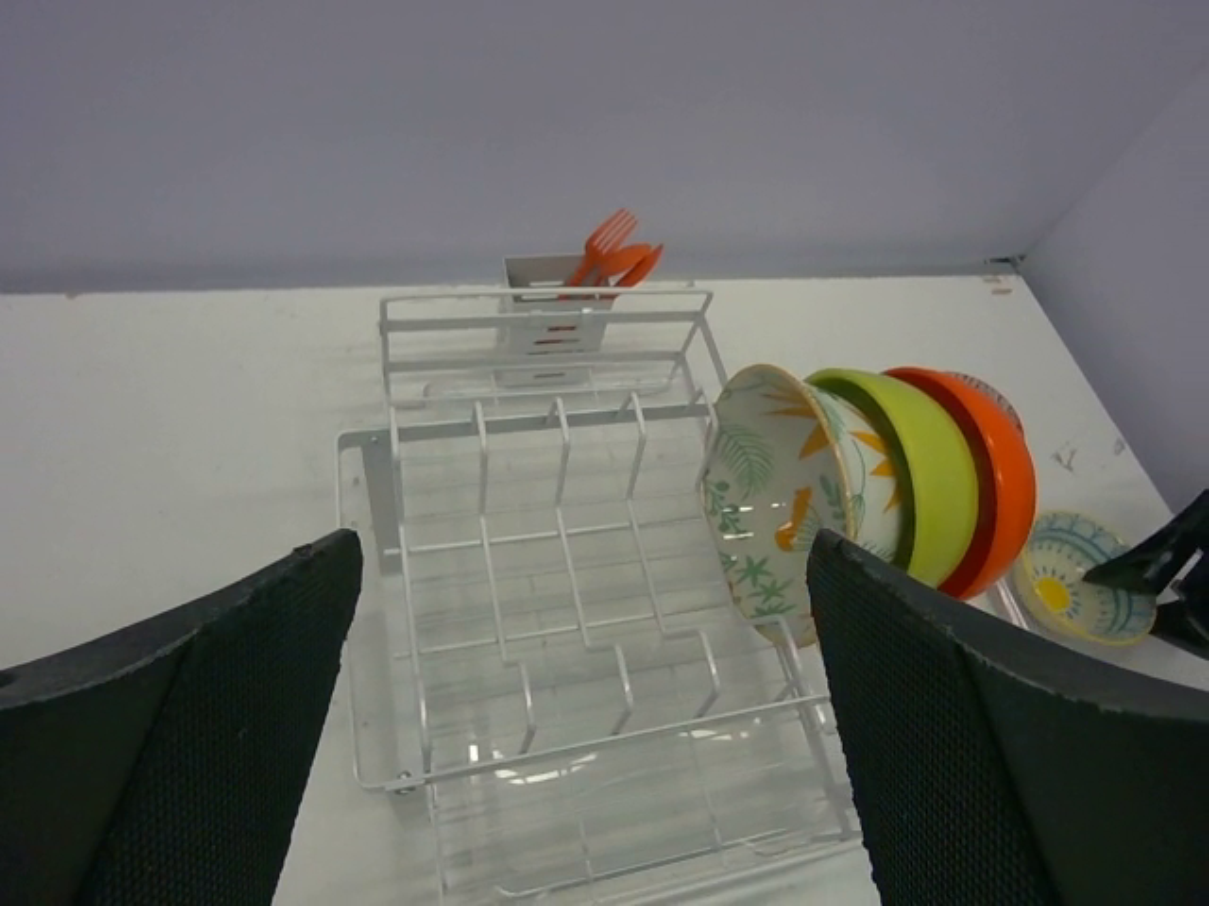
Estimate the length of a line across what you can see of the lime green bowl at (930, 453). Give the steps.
True size ~ 8.4 cm
Edge pixels: (868, 373), (959, 562)
Apparent size = sqrt((959 - 868)**2 + (562 - 373)**2) = 210 px
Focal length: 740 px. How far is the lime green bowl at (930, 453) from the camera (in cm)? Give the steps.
Depth = focal length * true size / apparent size = 740 * 8.4 / 210 = 29.6 cm
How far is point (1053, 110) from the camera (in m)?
0.726
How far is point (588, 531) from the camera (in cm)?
59.3
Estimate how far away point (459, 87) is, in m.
0.557
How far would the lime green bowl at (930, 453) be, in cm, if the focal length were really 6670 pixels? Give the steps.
Depth = focal length * true size / apparent size = 6670 * 8.4 / 210 = 266.8 cm
